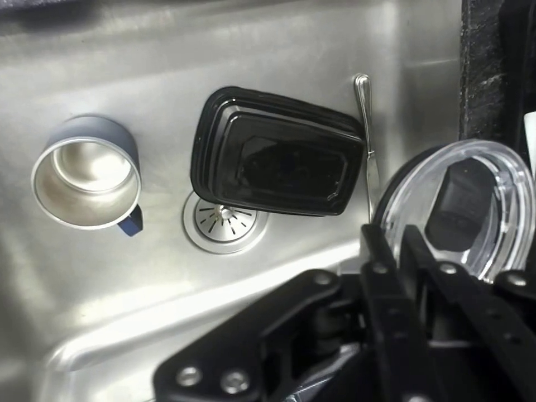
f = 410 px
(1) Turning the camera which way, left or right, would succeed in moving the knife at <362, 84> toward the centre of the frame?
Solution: right
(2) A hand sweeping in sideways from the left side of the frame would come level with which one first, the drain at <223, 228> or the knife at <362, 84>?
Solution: the drain
